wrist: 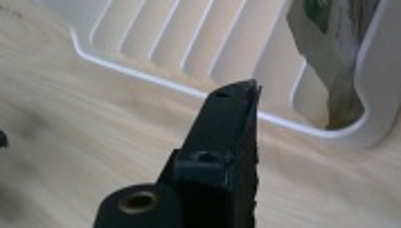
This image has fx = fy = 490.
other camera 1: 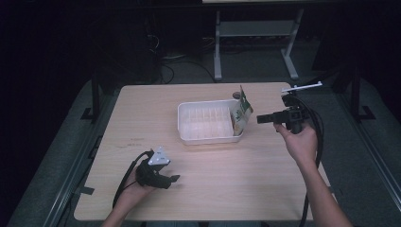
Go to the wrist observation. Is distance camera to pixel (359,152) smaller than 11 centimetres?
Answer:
No
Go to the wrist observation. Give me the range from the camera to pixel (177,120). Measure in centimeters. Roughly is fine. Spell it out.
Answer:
Thirty-five centimetres
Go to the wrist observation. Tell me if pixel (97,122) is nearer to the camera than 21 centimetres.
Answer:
No
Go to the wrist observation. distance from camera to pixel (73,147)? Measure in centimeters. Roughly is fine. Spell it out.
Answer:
Forty centimetres
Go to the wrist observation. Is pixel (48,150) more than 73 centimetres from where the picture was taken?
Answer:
No
